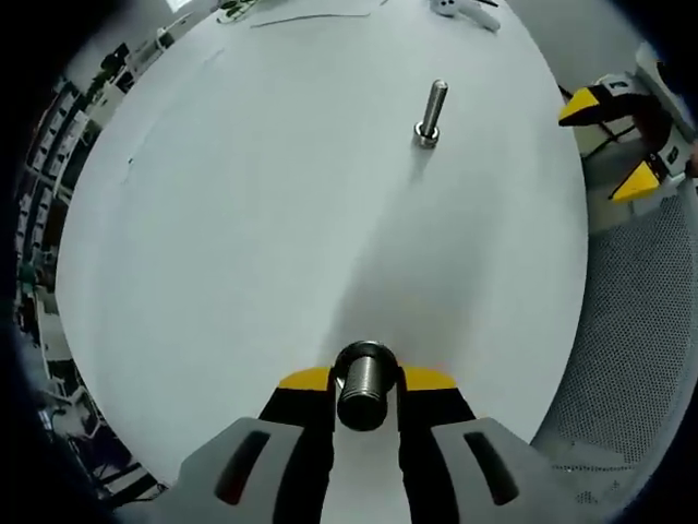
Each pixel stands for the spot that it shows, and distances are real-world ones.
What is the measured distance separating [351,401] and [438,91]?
164 mm

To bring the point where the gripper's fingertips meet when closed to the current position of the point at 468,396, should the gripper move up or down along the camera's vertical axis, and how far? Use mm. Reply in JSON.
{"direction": "down", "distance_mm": 45}

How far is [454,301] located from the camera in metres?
0.145

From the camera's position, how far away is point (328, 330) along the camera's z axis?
0.146m

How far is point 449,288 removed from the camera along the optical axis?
5.76 inches

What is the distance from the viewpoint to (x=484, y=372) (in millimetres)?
138

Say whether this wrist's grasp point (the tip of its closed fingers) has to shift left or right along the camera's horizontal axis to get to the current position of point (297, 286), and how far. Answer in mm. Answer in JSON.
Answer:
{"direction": "left", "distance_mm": 41}

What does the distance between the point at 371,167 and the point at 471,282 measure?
109 mm

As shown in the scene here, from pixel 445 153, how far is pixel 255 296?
180 mm

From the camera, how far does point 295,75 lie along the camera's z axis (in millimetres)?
180

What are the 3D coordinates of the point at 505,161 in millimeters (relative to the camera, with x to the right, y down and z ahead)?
(124, -91, 157)

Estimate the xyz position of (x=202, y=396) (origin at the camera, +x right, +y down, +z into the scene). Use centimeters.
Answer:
(-14.1, 11.5, 14.2)

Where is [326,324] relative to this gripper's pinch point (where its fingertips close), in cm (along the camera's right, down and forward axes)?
(-2.1, -1.2, 2.2)

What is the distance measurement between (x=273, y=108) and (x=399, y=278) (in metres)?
0.197

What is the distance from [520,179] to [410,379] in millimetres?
181

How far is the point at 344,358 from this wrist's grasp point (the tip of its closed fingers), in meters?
0.010

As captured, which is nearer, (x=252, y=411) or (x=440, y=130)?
(x=252, y=411)

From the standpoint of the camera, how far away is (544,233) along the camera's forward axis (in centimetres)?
14.8

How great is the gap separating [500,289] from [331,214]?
132mm

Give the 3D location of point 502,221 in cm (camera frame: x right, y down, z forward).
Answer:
(10.6, -3.4, 15.1)

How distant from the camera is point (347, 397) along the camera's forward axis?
8.0 cm

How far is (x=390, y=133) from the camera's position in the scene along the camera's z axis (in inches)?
6.42

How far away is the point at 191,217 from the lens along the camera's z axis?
16.2cm
